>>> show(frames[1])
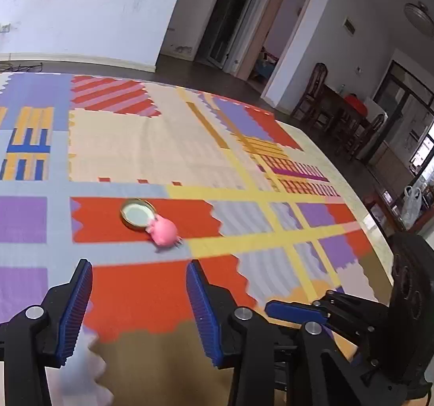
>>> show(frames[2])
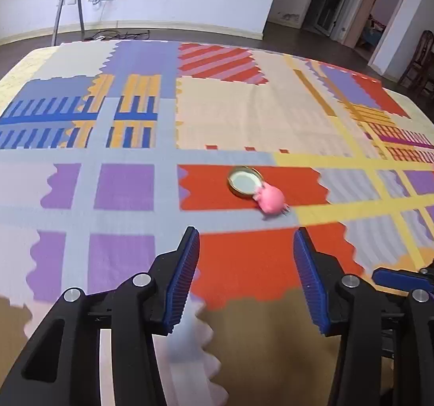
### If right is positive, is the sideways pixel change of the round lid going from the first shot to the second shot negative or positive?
positive

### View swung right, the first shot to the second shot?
no

